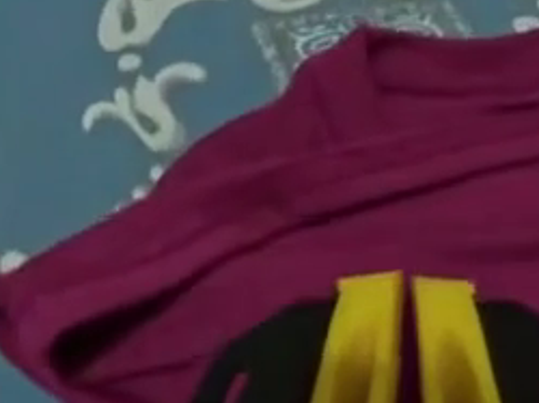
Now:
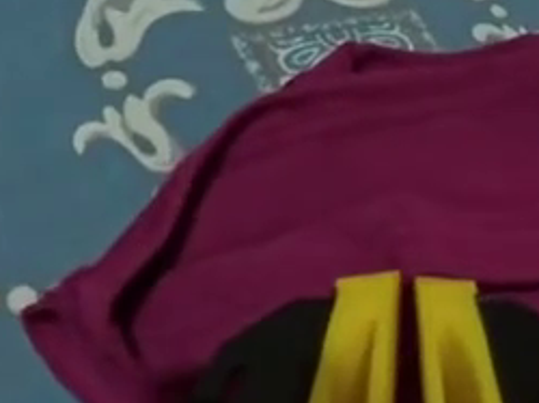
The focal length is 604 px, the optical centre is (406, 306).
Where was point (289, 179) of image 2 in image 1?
[282, 160]
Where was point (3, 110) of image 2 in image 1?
[23, 89]
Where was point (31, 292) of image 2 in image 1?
[18, 257]
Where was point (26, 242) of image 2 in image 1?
[28, 208]
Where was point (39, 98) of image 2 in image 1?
[62, 79]
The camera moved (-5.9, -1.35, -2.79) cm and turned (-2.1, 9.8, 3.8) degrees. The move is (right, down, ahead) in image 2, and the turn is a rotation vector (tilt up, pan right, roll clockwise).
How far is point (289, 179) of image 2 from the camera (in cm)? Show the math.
Same point in image 1: (282, 160)
Lens distortion: small
Without the rotation = (282, 160) rotated by (2.1, -9.8, -3.8) degrees = (156, 140)
Parallax in x = 156 - 289 = -133 px
Pixels from centre = 156 - 406 = -250 px
Depth = (focal length * move right - pixels from centre * move ahead) / parallax = (604 * (-5.9) - (-250) * (-2.79)) / (-133) = (-3563.6 - 697.5) / (-133) = -4261.1 / (-133) = 32.0 cm
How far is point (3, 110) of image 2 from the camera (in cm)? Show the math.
Same point in image 1: (23, 89)
Lens distortion: too large to triangulate
Depth by eye ~ 28.4 cm
